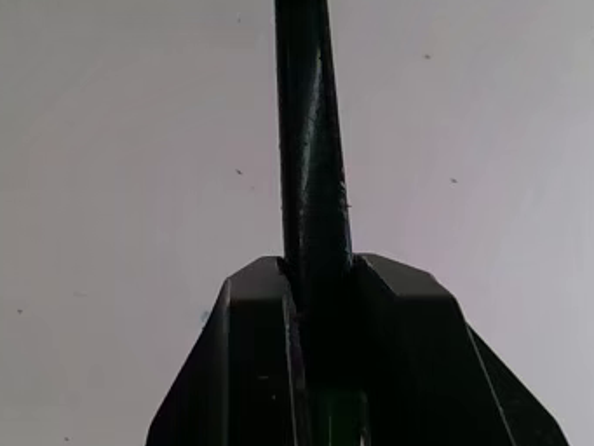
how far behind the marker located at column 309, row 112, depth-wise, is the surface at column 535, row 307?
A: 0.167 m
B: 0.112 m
A
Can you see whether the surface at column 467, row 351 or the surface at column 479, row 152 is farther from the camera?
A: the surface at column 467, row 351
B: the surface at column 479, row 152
B
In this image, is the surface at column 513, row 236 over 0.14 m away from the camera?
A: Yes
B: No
A
